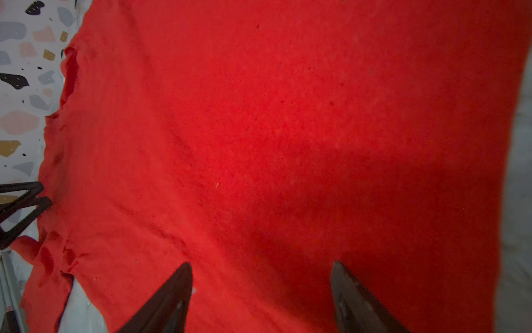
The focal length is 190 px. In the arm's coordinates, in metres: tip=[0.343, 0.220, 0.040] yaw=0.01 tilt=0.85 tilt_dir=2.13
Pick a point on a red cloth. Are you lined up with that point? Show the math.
Red cloth: at (268, 139)
Going straight down, the gripper lands at: (278, 261)
Gap right in the image ≈ -0.001 m
Gap up in the image ≈ 0.070 m
Image right, in the arm's axes = (cos(yaw), sin(yaw)) = (cos(0.01), sin(0.01)) = (1.000, 0.010)
Image up, in the arm's axes = (-sin(yaw), cos(yaw)) = (-0.010, 1.000)
Move = gap right × image right + gap up × image up = -0.001 × (1.000, 0.010) + 0.070 × (-0.010, 1.000) = (-0.002, 0.070) m
New position = tip + move = (0.343, 0.220) + (-0.002, 0.070) = (0.341, 0.290) m
Length of the move = √((-0.002)² + 0.070²) = 0.070 m
Lined up (within 0.02 m)? 0.070 ≥ 0.02, so no
